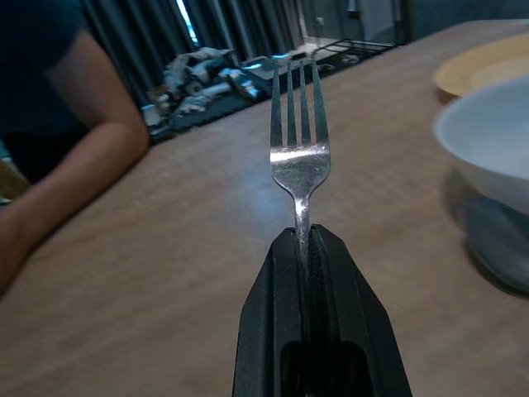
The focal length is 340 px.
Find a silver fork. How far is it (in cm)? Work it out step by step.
Location: (300, 165)
Opposite edges: (271, 166), (330, 162)
Size in the image = sqrt((330 - 271)**2 + (166 - 162)**2) = 59 px
Real size ~ 2.2 cm
Distance from the camera = focal length * real size / size in the image = 340 * 2.2 / 59 = 12.7 cm
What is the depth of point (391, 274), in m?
0.18
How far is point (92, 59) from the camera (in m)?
0.45
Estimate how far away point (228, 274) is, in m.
0.22
